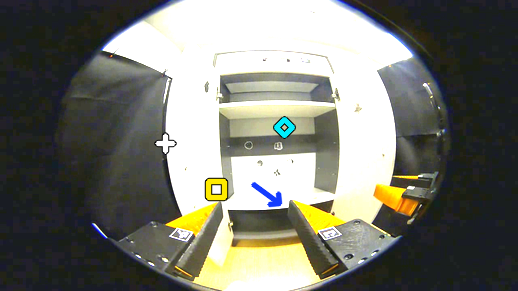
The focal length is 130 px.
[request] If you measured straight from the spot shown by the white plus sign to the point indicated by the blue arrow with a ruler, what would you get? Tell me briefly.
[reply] About 920mm apart.
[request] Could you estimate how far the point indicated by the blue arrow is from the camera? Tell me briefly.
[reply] 509mm or so.
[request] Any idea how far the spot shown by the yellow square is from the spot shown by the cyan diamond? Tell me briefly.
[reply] It comes to 524mm.
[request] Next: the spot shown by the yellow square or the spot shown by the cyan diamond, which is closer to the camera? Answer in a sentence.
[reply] The spot shown by the yellow square is in front.
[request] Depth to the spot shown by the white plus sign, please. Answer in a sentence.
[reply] The spot shown by the white plus sign sits about 822mm away.
